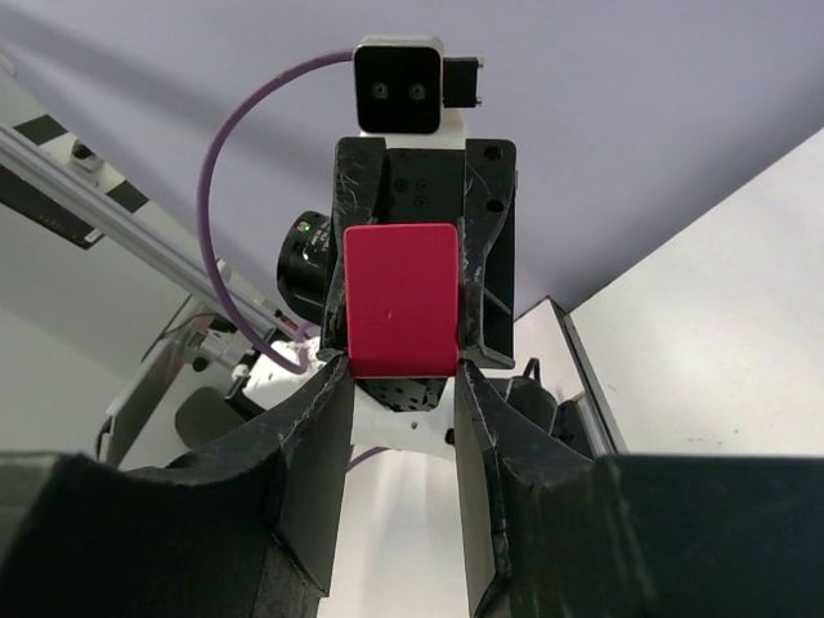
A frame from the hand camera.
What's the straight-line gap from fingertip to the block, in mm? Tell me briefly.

I'd put it at 25 mm.

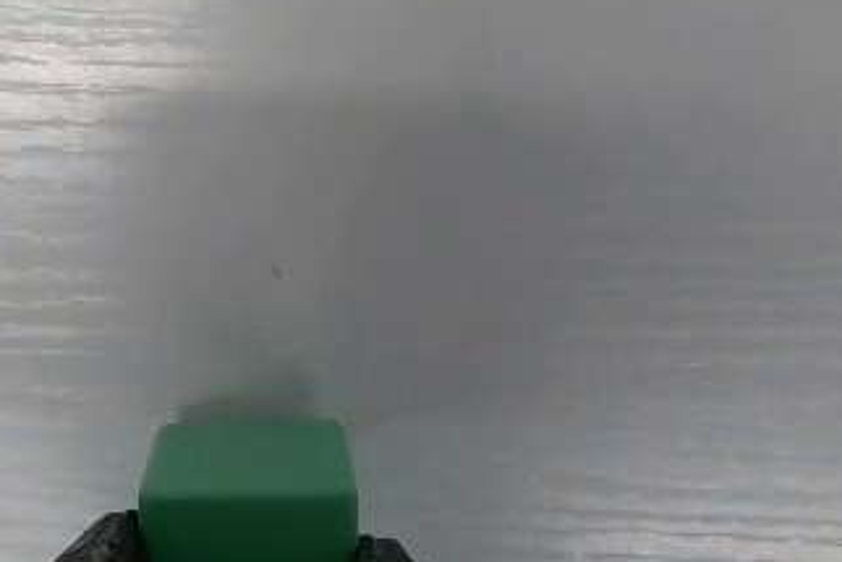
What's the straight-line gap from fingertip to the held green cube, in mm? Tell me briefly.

I'd put it at 8 mm.

